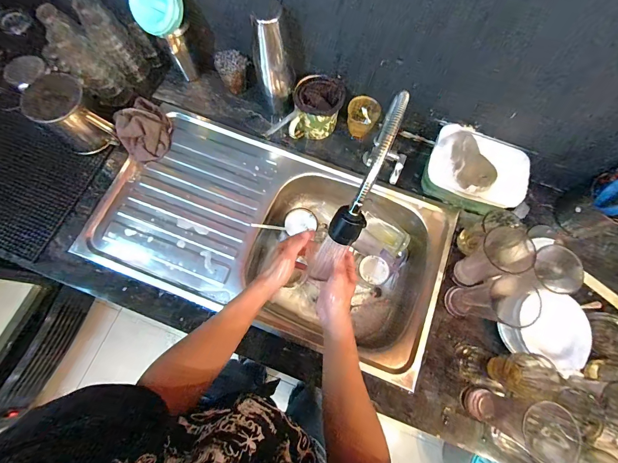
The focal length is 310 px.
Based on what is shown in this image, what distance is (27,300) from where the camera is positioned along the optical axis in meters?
1.109

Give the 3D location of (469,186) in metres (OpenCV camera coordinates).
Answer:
(0.323, -0.090, 0.623)

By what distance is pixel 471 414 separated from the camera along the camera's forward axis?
58.1 cm

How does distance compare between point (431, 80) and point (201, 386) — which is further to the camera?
point (431, 80)

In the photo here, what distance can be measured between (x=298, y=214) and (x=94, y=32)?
534 millimetres

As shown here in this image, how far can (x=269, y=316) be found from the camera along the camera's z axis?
0.738m

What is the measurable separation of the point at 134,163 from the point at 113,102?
146 mm

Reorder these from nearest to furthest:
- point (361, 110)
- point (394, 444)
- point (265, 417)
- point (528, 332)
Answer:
point (265, 417), point (528, 332), point (361, 110), point (394, 444)

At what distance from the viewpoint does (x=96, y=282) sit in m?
0.635

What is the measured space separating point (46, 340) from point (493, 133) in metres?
1.607

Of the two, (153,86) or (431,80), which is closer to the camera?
(431,80)

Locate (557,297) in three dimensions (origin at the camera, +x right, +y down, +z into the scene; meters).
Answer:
(0.499, 0.133, 0.623)

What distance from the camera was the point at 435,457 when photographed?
1.355 m

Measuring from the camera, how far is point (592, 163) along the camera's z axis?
0.610m

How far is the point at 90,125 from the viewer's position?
2.158 ft

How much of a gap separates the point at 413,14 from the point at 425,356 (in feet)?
2.019

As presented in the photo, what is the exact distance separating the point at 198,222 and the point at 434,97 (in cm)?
56.4

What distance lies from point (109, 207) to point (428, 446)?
156.4 centimetres

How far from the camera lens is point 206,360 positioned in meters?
0.451

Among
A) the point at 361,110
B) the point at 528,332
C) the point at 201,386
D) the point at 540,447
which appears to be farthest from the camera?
the point at 361,110

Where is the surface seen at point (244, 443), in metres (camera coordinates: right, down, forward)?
(-0.067, 0.222, 0.325)

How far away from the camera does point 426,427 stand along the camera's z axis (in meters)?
0.579

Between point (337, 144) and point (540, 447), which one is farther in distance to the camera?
point (337, 144)
